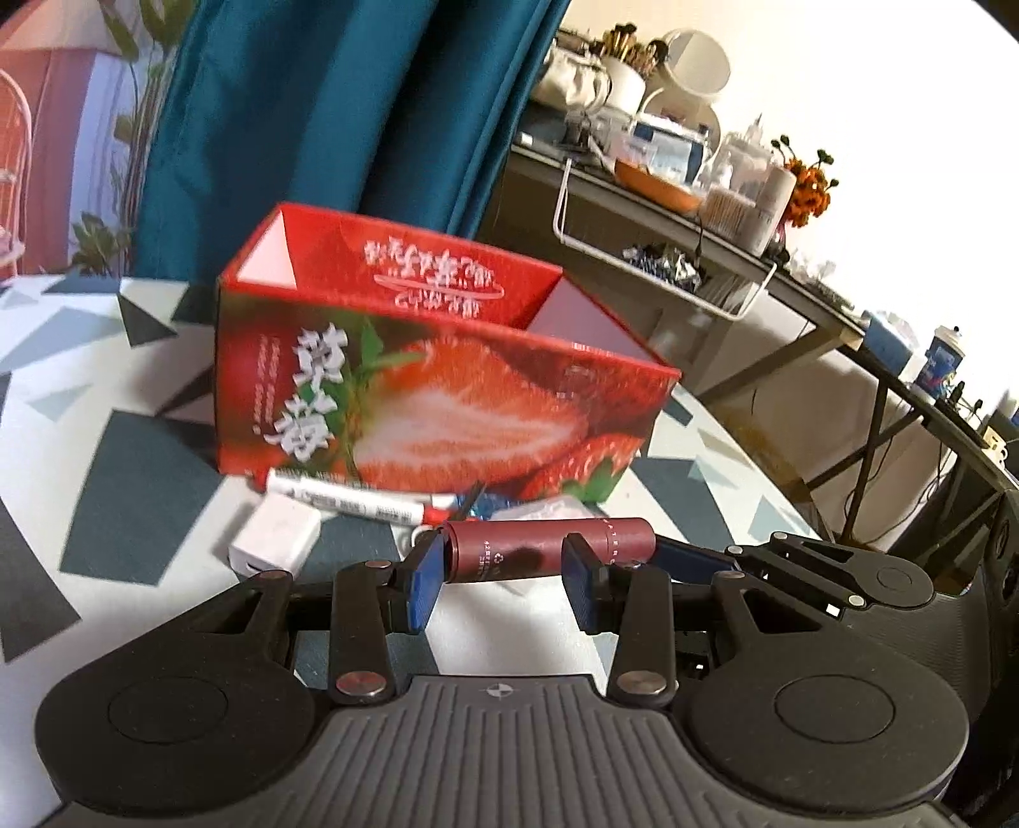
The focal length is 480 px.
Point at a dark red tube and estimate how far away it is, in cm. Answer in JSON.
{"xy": [548, 549], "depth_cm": 15.8}
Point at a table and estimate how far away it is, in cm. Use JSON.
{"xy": [128, 510], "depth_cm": 21.3}
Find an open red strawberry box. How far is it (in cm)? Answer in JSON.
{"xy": [440, 408], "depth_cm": 28.5}
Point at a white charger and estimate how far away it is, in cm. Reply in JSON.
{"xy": [277, 532], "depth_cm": 22.6}
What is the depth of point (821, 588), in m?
0.151
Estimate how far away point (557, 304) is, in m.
0.484
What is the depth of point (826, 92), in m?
0.771
